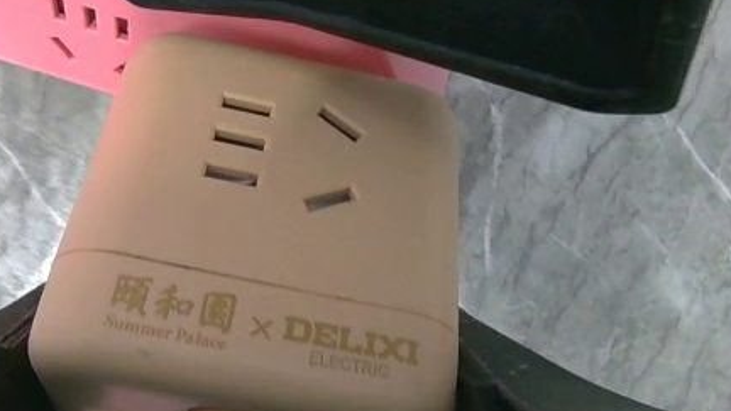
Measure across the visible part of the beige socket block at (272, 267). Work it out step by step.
Real size ≈ 5.8 cm
Opposite edges: (68, 227), (458, 305)
Size in the image = sqrt((458 - 68)^2 + (305 - 227)^2) = 398 px
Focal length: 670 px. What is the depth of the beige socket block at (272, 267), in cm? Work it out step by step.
Distance from the camera = focal length * real size / size in the image = 670 * 5.8 / 398 = 9.8 cm
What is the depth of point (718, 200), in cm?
18.0
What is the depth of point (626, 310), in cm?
18.6
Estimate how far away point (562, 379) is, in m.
0.085
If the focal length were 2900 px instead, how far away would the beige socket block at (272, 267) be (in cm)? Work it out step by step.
Distance from the camera = focal length * real size / size in the image = 2900 * 5.8 / 398 = 42.3 cm
